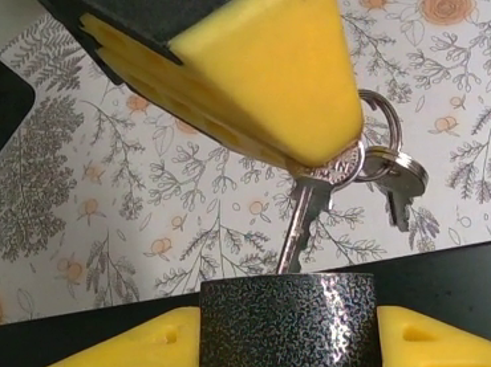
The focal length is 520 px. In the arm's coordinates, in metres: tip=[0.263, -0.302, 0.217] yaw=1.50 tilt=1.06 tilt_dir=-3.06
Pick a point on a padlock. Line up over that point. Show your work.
Padlock: pixel (287, 338)
Where the gripper would land: (290, 335)
Offset right in the image ≈ 0.001 m
Offset up in the image ≈ -0.003 m
Image right, in the arm's axes = (cos(yaw), sin(yaw)) = (cos(1.50), sin(1.50)) = (0.071, 0.997)
Image up, in the arm's axes = (-sin(yaw), cos(yaw)) = (-0.997, 0.071)
Move = offset right × image right + offset up × image up = 0.001 × (0.071, 0.997) + (-0.003) × (-0.997, 0.071) = (0.003, 0.001) m
Target = tip + move = (0.263, -0.302) + (0.003, 0.001) = (0.266, -0.301) m
Length of the move = √(0.003² + 0.001²) = 0.003 m
Already lined up (within 0.02 m)? 0.003 < 0.02, so yes
